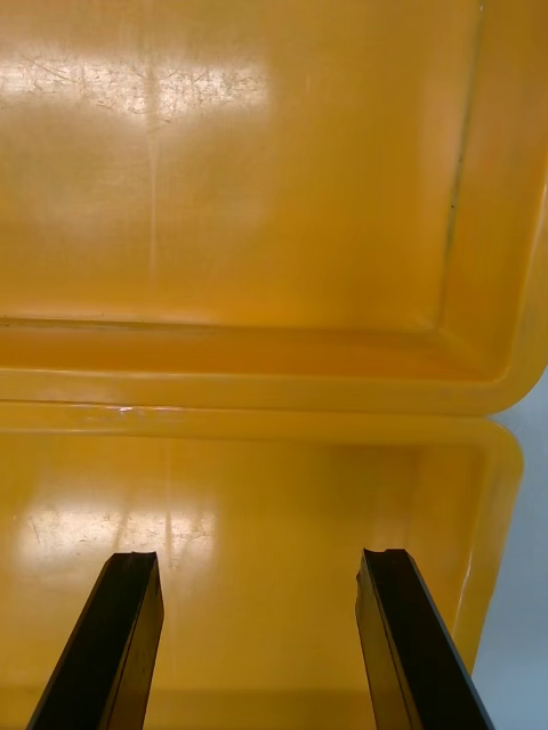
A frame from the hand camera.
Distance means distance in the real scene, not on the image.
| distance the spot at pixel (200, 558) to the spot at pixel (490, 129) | 0.283 m |
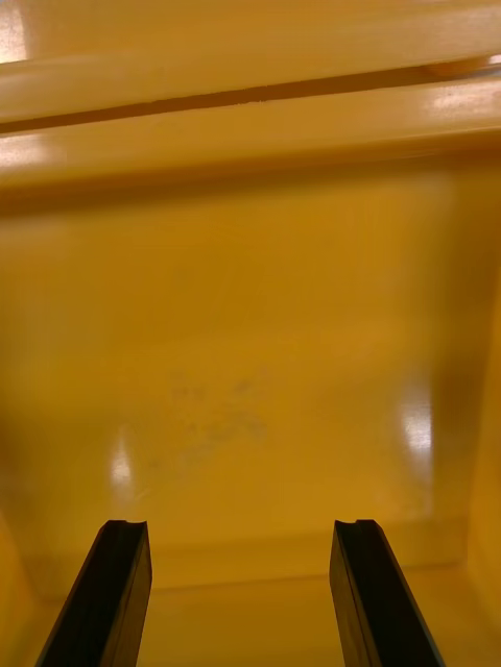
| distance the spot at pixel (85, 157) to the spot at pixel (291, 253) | 0.108 m |
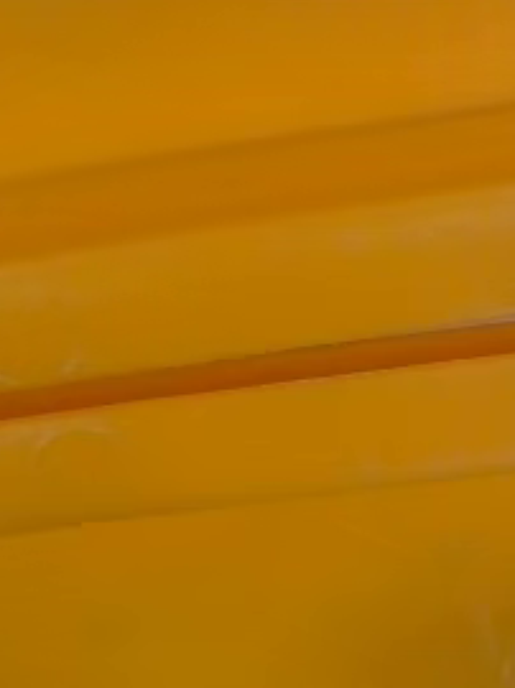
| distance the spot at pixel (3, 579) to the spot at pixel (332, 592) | 0.066 m |
